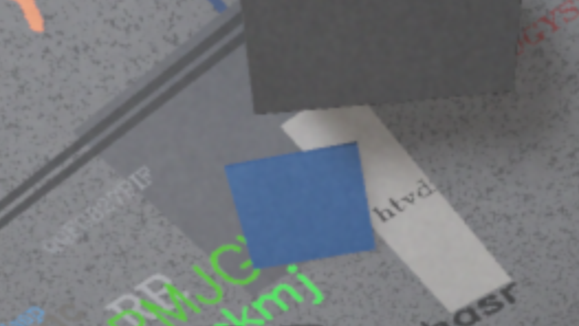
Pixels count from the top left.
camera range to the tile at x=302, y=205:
9.4 inches.
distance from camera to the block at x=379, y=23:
6.4 inches.
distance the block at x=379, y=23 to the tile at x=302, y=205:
3.7 inches.
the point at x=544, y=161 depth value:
9.3 inches.
